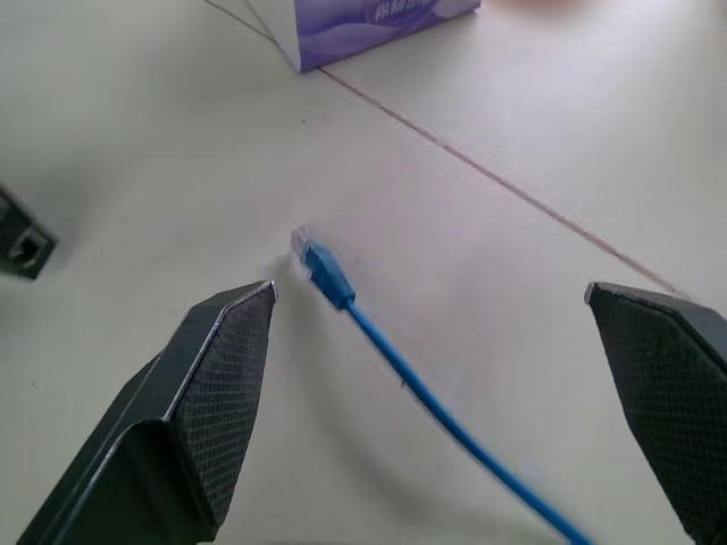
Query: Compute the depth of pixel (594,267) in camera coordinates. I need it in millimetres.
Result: ~196 mm
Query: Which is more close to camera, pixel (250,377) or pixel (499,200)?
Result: pixel (250,377)
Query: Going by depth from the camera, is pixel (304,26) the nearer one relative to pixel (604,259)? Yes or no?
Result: no
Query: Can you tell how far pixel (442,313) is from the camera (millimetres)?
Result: ~173 mm
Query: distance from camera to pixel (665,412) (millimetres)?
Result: ~73 mm
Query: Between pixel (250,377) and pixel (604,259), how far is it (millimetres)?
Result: ~176 mm
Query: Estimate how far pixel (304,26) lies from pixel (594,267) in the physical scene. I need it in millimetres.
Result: ~186 mm
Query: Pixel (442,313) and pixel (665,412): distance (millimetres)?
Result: ~102 mm
